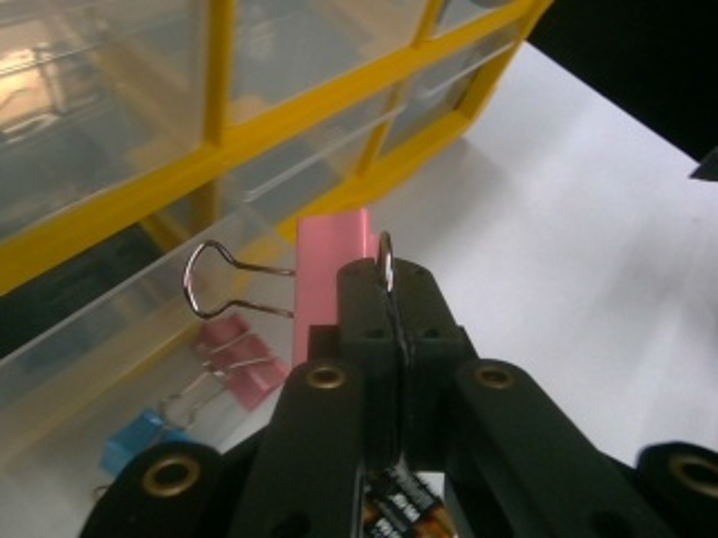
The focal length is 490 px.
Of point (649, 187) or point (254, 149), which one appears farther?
point (649, 187)

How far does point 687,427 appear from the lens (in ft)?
1.046

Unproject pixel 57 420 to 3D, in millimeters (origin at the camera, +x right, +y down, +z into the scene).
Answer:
(-123, 62, 190)

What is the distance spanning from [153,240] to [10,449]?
0.378 feet

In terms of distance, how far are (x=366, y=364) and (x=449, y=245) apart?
270 mm

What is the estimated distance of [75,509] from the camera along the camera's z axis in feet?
0.651

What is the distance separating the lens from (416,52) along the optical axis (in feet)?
0.783

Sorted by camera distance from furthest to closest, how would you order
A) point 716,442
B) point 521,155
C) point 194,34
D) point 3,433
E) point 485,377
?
point 521,155 → point 716,442 → point 3,433 → point 194,34 → point 485,377

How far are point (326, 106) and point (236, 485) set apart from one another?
174 millimetres

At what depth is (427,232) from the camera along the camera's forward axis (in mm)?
340

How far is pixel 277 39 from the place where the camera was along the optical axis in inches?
6.75

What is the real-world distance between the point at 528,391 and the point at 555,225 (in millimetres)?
341

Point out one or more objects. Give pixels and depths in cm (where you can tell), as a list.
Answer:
- pink clip (333, 261): 11.9 cm
- drawer (25, 393): 15.6 cm
- blue clip (137, 438)

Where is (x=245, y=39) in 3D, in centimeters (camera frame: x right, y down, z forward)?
(-3.8, -7.6, 15.9)

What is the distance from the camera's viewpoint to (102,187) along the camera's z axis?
148mm

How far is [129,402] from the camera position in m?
0.227

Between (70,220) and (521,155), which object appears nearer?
(70,220)

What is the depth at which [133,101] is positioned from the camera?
5.48 inches
